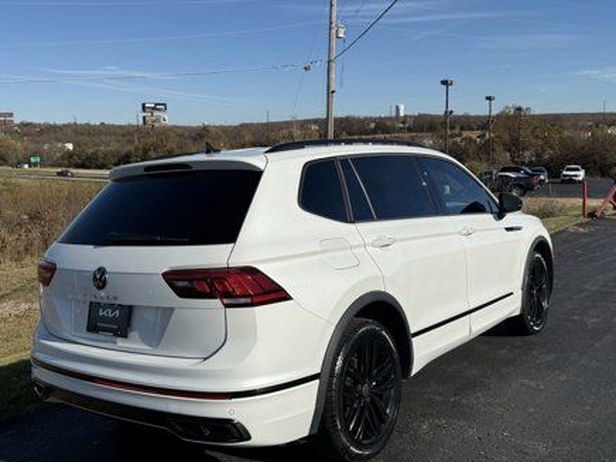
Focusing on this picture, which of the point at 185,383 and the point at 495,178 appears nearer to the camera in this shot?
the point at 185,383

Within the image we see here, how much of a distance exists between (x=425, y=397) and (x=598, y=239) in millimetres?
11541

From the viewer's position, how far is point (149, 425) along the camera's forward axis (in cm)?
319

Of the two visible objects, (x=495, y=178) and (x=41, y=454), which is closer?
(x=41, y=454)

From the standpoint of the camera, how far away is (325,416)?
11.3 ft

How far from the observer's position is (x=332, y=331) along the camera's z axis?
3.42 metres

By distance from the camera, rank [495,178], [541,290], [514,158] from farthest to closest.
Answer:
[514,158] > [495,178] > [541,290]

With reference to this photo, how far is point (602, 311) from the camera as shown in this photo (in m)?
7.51

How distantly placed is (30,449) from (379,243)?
8.32 feet

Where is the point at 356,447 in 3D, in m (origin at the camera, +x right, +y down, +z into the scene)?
(0.27, 1.20, 3.64)

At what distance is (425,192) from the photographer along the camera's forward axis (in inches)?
188

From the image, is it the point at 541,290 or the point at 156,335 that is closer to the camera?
the point at 156,335

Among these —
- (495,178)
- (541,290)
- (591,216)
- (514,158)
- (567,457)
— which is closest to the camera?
(567,457)

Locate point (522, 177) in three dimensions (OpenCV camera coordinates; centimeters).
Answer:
(1460, -367, 4527)

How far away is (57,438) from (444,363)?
3118mm

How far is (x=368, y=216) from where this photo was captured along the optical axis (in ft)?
13.1

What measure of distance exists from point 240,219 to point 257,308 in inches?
18.8

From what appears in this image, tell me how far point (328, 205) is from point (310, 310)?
708mm

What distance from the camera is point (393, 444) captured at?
3996 millimetres

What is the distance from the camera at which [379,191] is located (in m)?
4.23

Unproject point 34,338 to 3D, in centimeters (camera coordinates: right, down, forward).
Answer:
(-165, 65, 386)

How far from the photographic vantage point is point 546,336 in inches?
252

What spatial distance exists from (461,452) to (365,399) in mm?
681
